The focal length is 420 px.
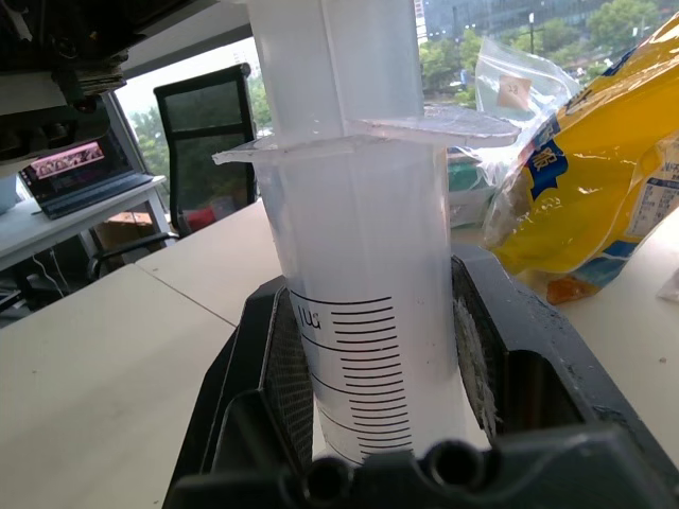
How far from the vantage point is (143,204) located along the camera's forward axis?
1232 millimetres

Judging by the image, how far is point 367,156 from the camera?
70 millimetres

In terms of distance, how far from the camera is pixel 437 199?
78 millimetres

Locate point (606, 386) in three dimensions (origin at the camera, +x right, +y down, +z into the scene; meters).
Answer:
(0.040, 0.019, 0.061)

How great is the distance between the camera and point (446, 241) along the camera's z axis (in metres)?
0.083

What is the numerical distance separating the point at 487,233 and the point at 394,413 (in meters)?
0.251

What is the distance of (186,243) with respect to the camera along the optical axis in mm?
597

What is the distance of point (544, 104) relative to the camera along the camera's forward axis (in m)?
0.312

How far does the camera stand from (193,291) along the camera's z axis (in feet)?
1.506

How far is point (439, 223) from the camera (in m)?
0.079

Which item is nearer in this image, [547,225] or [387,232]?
[387,232]

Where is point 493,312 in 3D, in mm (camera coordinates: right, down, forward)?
(25, 9, 67)

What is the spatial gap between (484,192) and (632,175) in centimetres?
14.9

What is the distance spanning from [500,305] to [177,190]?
1181mm

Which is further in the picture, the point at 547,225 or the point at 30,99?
the point at 547,225

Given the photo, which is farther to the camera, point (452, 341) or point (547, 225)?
point (547, 225)

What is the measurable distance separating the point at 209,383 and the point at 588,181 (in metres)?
0.237

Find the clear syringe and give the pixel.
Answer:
(360, 319)
